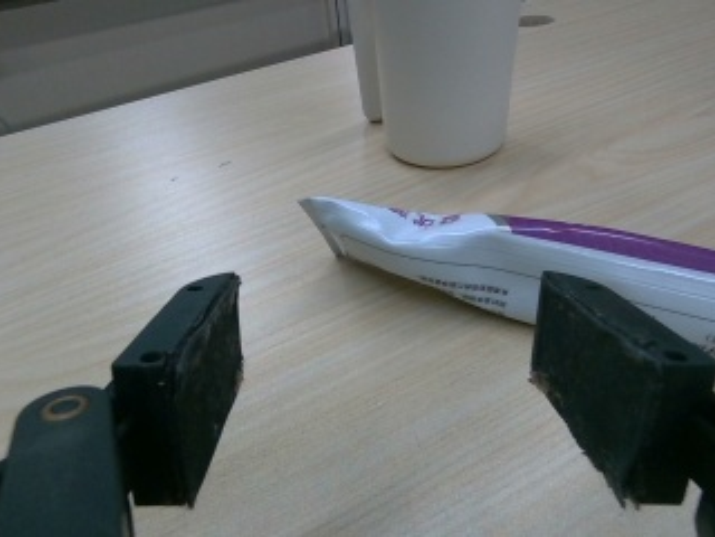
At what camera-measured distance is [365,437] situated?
14.1 centimetres

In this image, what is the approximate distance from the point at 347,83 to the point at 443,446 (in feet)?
1.13

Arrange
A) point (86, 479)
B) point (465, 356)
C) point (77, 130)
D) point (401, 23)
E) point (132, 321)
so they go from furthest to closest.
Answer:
point (77, 130)
point (401, 23)
point (132, 321)
point (465, 356)
point (86, 479)

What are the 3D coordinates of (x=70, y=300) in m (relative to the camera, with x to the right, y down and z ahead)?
(-0.125, 0.014, 0.209)

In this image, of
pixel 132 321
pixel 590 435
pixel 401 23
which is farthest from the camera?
pixel 401 23

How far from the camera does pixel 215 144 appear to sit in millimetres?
335

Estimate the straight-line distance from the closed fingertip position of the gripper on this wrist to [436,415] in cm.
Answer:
5.0

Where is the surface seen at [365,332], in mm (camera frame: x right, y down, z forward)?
(3, 23, 175)

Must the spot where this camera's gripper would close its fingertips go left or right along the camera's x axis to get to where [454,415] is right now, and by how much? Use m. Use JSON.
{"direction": "right", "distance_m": 0.021}

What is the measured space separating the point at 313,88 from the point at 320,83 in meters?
0.01

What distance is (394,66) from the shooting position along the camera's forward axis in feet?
0.81

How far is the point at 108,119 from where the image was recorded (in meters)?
0.41

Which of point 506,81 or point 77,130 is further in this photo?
point 77,130

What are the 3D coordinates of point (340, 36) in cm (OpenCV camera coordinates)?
(-5.7, -78.3, 163.8)

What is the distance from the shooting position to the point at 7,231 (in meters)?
0.27

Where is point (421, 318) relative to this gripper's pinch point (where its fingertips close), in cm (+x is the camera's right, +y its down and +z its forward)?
(1.6, 1.1, 6.4)

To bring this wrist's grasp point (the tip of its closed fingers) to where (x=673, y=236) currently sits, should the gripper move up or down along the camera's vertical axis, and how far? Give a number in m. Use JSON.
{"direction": "up", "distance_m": 0.021}

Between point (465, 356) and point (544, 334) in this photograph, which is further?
point (465, 356)

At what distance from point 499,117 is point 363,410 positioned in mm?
180

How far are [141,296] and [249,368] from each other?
70 millimetres

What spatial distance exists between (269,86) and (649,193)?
0.32 m

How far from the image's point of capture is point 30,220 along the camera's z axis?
0.895 ft

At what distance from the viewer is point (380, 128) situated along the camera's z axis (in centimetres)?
32.4

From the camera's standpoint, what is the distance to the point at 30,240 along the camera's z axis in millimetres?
254

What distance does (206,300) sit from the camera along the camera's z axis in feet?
0.28

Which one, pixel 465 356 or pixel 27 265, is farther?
pixel 27 265

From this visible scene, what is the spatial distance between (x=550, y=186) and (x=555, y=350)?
0.17 metres
